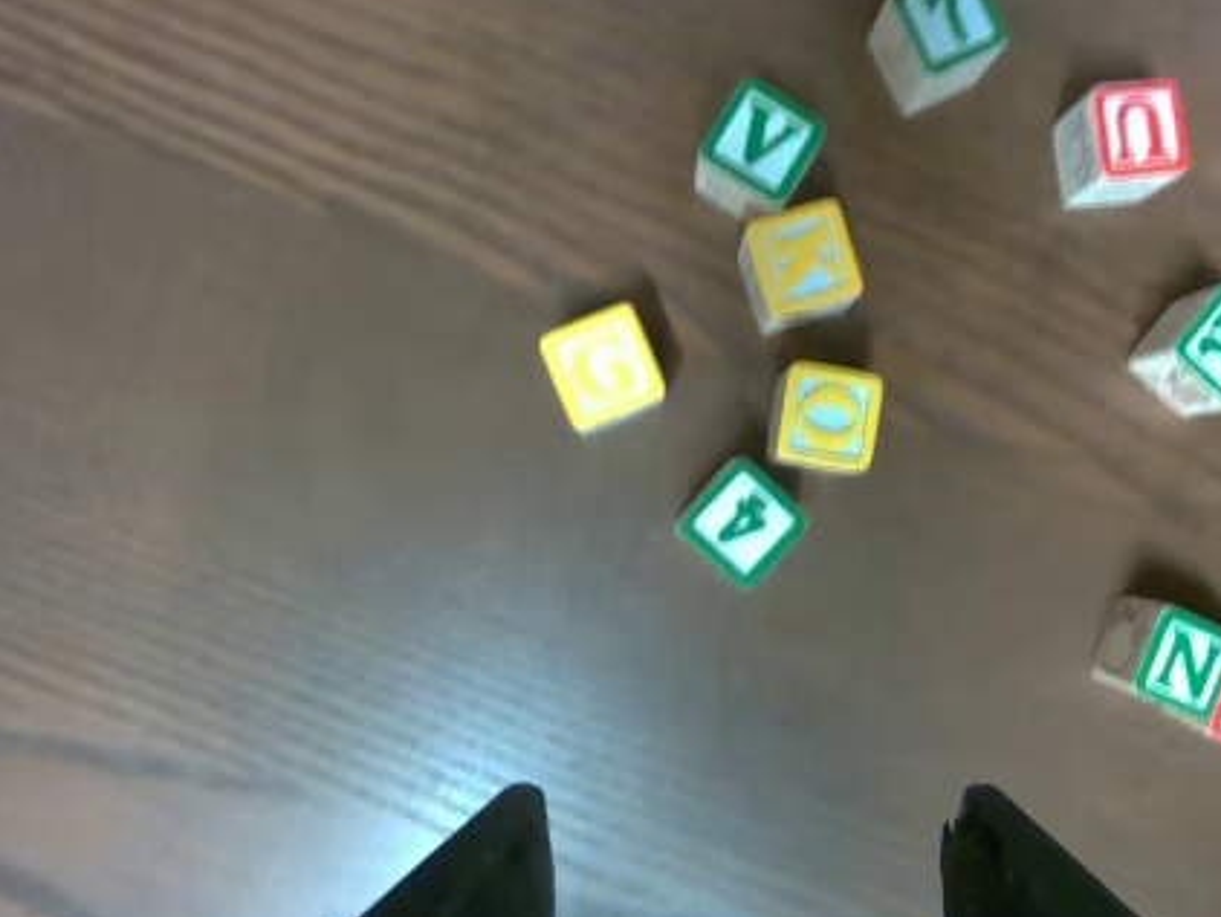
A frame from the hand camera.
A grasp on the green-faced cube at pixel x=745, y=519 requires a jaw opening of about 31 mm.
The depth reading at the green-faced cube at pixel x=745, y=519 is 287 mm.
